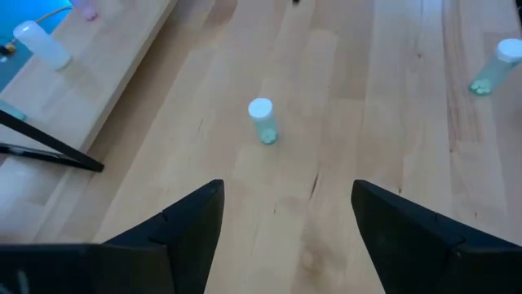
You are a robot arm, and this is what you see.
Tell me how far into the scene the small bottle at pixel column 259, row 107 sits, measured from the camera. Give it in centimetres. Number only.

28.4

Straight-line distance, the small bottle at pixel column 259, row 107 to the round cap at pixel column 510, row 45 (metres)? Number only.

0.264

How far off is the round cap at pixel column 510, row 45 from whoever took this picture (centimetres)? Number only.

26.8

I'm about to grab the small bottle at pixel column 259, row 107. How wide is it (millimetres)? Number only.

23

